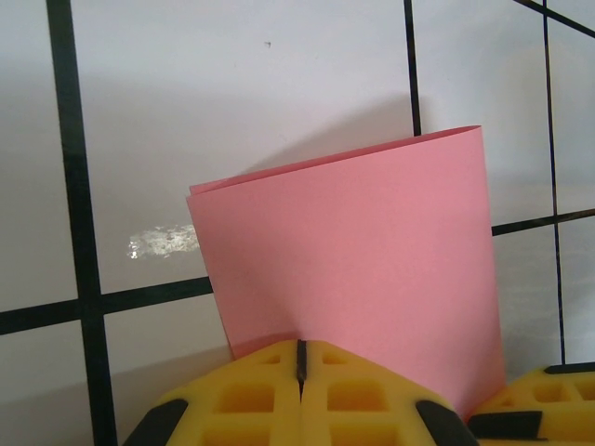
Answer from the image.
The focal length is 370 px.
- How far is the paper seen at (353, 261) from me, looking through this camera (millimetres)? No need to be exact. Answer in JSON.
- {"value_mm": 95}
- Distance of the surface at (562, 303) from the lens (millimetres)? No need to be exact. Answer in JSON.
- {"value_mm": 182}
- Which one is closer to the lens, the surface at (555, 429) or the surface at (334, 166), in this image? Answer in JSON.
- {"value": "surface at (334, 166)"}
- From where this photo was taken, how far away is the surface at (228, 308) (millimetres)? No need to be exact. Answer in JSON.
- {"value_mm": 86}
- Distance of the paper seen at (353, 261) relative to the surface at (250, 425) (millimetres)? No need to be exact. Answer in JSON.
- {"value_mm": 49}
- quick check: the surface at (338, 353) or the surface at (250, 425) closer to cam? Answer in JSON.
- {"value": "surface at (250, 425)"}
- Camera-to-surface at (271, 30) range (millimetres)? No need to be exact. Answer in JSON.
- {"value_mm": 93}
